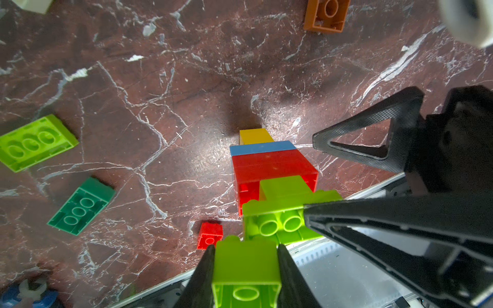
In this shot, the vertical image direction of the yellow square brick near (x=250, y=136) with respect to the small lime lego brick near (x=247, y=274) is up.
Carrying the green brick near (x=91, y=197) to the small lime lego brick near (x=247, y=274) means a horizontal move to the right in the frame.
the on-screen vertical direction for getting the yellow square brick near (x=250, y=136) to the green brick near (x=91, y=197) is down
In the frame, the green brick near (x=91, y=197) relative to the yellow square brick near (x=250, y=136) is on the left.
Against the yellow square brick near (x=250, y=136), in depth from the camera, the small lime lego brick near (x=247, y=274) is closer.
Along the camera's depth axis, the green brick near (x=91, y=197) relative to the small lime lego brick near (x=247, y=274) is farther.
